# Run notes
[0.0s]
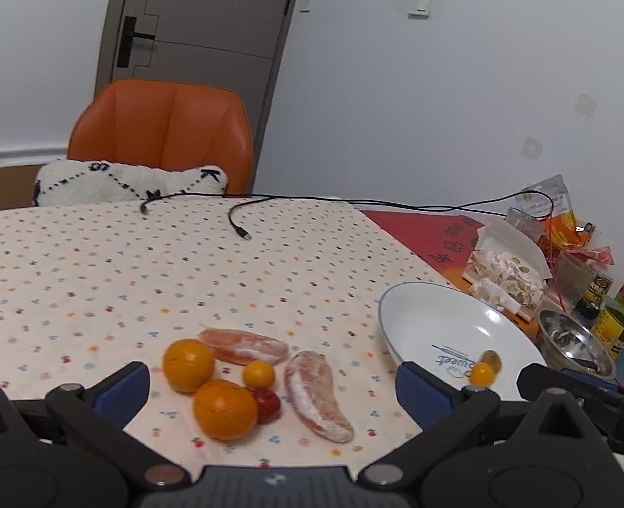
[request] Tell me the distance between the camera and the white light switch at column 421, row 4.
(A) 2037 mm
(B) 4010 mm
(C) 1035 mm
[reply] (C)
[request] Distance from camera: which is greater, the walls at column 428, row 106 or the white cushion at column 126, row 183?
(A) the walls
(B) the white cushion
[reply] (A)
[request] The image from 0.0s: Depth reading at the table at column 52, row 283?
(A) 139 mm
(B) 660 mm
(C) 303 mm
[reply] (C)
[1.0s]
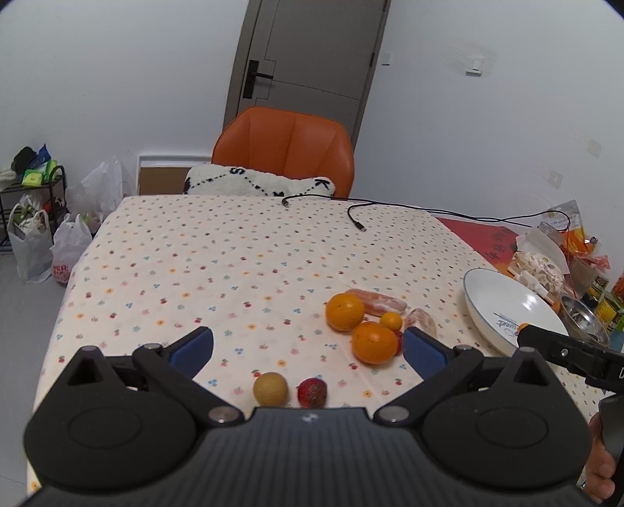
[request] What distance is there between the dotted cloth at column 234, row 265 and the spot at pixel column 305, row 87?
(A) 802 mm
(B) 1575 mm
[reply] (B)
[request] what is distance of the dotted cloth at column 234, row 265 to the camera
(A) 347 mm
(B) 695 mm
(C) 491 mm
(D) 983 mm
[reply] (A)
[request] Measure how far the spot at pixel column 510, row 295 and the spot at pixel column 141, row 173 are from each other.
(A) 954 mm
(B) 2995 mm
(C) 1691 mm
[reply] (C)
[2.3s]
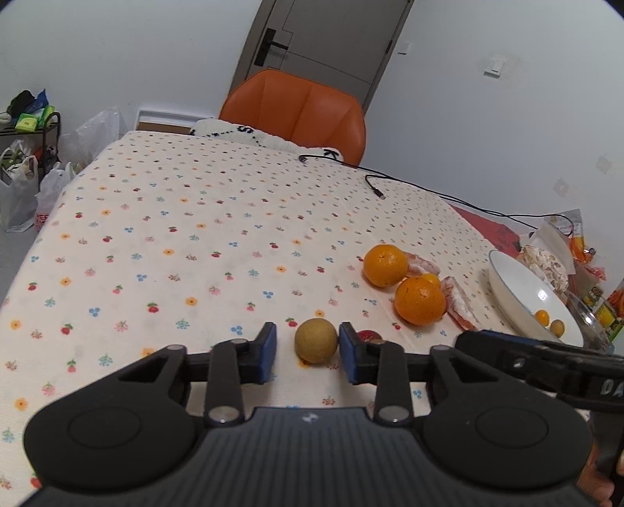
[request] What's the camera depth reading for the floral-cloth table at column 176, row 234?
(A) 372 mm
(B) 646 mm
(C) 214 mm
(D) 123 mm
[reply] (C)
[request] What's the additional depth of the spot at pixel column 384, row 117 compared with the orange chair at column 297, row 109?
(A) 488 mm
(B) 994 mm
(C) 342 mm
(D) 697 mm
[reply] (D)
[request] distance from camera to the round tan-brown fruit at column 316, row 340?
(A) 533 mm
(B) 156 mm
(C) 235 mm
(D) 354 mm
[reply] (B)
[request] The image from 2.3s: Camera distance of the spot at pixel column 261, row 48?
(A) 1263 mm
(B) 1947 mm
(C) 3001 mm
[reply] (A)
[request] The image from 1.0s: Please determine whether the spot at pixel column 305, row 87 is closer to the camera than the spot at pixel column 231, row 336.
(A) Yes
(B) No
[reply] (B)
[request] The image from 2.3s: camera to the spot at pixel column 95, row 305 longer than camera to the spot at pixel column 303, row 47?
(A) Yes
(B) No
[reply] (B)
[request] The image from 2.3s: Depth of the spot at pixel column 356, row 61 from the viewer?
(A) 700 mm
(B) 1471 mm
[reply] (B)
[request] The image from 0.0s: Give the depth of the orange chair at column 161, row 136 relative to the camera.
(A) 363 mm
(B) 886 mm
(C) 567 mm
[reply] (B)
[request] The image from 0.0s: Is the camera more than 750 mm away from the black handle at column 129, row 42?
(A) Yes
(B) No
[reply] (A)
